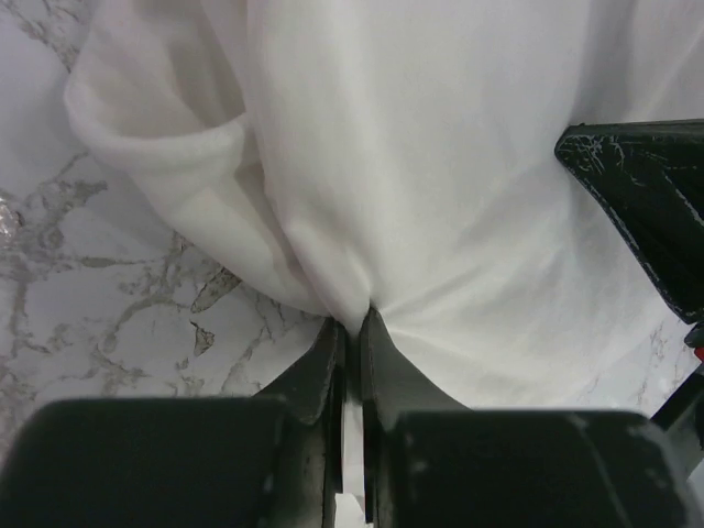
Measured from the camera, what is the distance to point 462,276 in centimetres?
16.8

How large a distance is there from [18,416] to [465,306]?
14.7cm

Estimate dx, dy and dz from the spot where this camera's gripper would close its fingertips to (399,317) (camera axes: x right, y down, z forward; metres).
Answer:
(0.017, 0.000, 0.006)

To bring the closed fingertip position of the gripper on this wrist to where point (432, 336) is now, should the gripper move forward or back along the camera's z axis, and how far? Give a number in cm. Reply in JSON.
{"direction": "forward", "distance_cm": 1.9}

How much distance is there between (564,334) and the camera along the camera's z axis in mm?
211

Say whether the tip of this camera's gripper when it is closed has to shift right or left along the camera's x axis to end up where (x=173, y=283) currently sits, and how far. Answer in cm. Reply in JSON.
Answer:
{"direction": "left", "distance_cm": 5.0}

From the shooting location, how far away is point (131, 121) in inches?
3.93

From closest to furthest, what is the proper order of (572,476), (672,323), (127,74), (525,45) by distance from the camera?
1. (572,476)
2. (127,74)
3. (525,45)
4. (672,323)

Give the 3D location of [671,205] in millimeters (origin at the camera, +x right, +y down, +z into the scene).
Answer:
(107, -21, 145)

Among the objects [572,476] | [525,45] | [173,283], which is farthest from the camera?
[525,45]

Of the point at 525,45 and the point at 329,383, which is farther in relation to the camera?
the point at 525,45

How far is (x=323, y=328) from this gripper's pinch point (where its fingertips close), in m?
0.026

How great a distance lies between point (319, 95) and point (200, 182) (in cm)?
3.8

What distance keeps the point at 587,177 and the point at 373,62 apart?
98mm

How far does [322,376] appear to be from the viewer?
88mm

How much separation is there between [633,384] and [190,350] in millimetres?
309

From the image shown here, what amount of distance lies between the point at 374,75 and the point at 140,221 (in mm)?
76

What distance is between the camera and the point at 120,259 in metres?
0.111

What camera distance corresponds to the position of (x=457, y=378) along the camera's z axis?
0.181 meters

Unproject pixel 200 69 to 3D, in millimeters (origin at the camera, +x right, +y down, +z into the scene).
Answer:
(-39, -48, 106)

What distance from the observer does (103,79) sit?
3.73 inches

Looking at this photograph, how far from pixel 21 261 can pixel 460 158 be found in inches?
5.17

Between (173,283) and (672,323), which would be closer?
(173,283)

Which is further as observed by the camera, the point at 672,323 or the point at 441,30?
the point at 672,323

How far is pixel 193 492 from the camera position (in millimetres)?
30

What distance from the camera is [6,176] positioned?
94 millimetres

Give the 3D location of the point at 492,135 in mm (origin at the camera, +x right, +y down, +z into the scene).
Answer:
(48, -47, 155)
